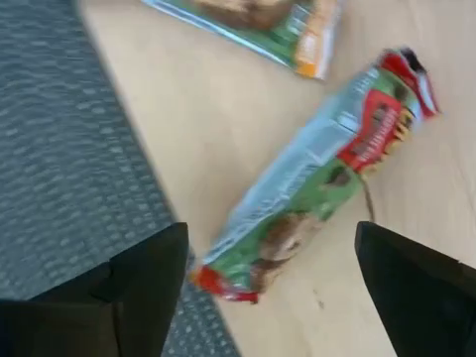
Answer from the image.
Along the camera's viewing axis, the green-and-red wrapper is 13.0 centimetres out.
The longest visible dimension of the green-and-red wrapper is 13.3 centimetres.
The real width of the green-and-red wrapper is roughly 3.5 centimetres.
